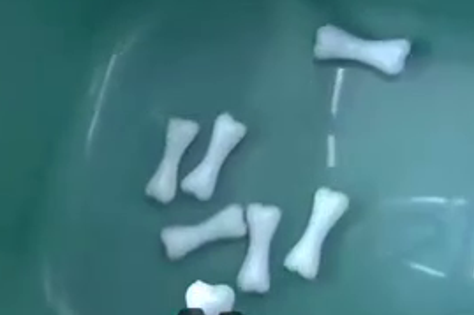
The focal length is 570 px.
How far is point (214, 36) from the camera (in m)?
0.168
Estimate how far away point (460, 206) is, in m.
0.150
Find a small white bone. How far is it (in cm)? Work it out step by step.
Pixel: (330, 201)
Endpoints: (297, 274), (335, 192)
Span in pixels = √((335 - 297)² + (274 - 192)²) = 90 px
True span ≈ 2.5 cm
Depth = focal length × true span / span in pixels = 570 × 2.5 / 90 = 15.8 cm
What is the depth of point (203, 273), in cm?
16.8
